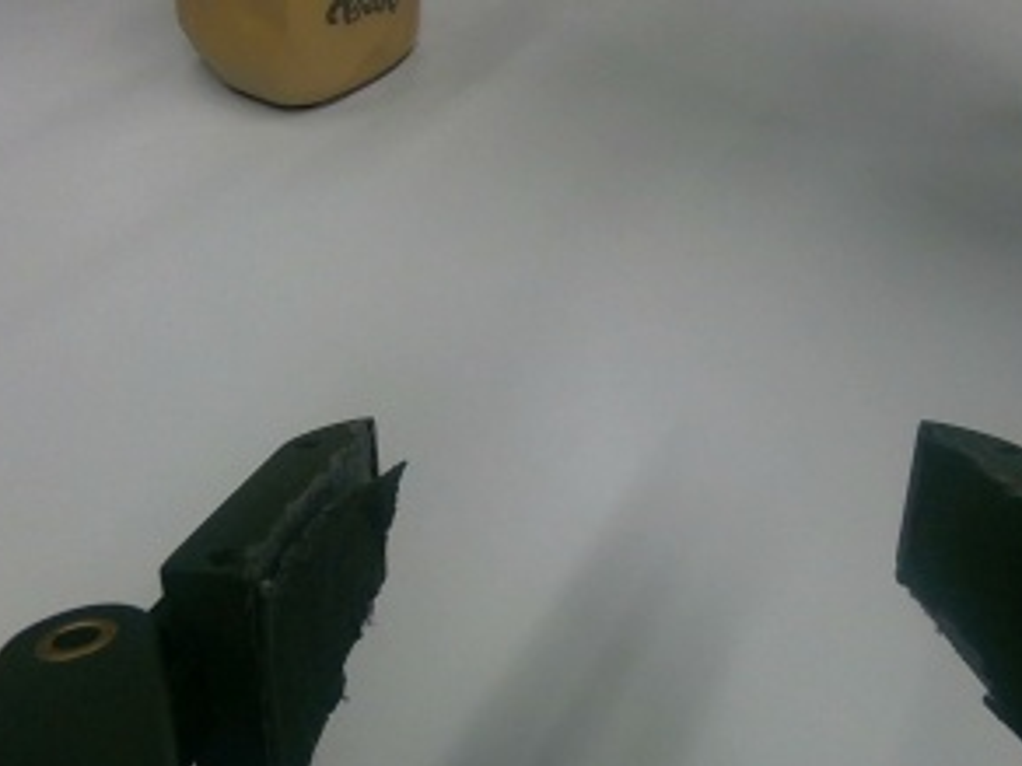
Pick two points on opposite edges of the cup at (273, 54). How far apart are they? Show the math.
True span ≈ 7.1 cm
Edges: (197, 54), (407, 54)
Span in pixels = 407 − 197 = 210 px
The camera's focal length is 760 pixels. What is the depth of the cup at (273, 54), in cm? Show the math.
Depth = focal length × true span / span in pixels = 760 × 7.1 / 210 = 25.7 cm
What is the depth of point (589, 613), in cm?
17.7
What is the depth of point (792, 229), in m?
0.26
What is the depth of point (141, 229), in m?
0.23
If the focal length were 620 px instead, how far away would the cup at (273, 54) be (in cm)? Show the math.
Depth = focal length × true span / span in pixels = 620 × 7.1 / 210 = 21.0 cm
